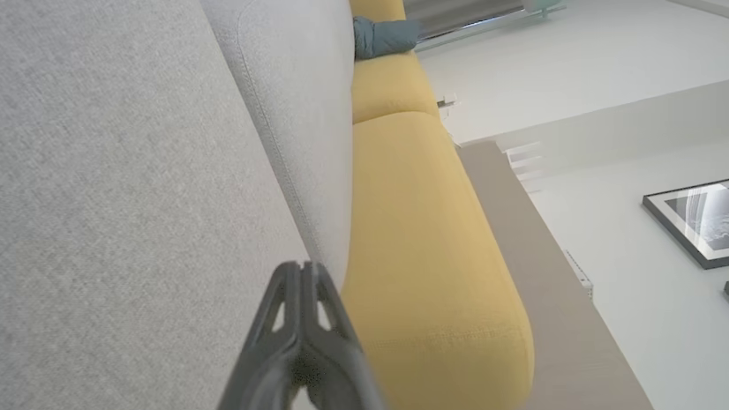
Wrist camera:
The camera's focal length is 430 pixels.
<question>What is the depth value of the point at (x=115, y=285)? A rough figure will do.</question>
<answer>approximately 17 centimetres</answer>
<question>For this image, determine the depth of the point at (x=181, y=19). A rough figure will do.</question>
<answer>approximately 31 centimetres</answer>
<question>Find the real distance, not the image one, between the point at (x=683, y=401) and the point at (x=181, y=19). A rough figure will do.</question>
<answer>approximately 144 centimetres</answer>
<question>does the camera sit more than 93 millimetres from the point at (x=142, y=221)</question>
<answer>yes</answer>
